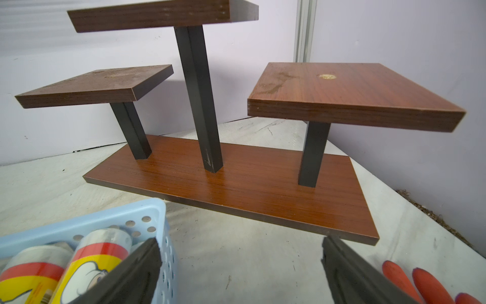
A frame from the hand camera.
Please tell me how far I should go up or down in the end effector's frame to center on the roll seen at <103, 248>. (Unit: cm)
Go 4.3 cm down.

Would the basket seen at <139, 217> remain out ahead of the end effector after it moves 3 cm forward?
Yes

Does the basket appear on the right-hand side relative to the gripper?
No

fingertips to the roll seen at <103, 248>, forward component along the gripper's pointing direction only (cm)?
Roughly 2.7 cm.

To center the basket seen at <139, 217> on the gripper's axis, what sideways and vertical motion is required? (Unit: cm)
Go 10.2 cm left and 4.6 cm down.

